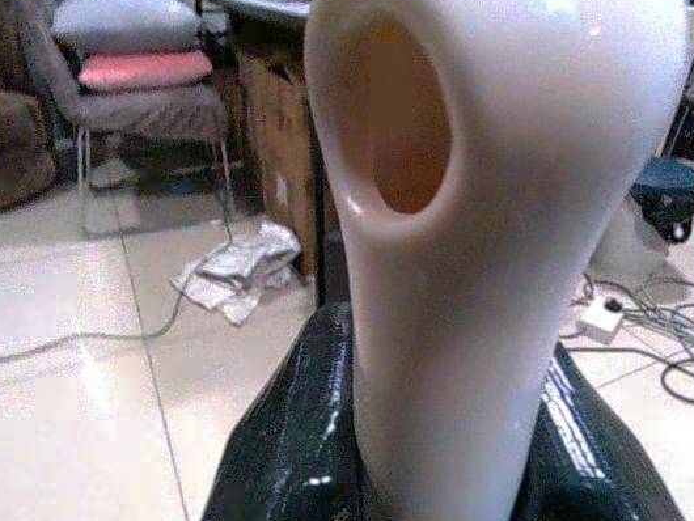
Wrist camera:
Looking at this photo, is the surface at (325, 448) farther from the camera than the surface at (168, 375)?
Answer:
No.
Report the point-to-point distance between the surface at (504, 515) and the surface at (267, 270). Measure in cm. A rough figure will do. Just the number.
Answer:
122
Please estimate how far the surface at (229, 323) lies from the surface at (325, 448). Measure in cm. A rough figure will do. Just the number.
Answer:
115
hey which is further back, the surface at (504, 515) or the surface at (629, 346)
Answer:
surface at (629, 346)
Along the camera's viewing axis, how much farther is the surface at (267, 270) than the surface at (296, 405), in cm? A rough figure will do. Just the number.
Answer:
120
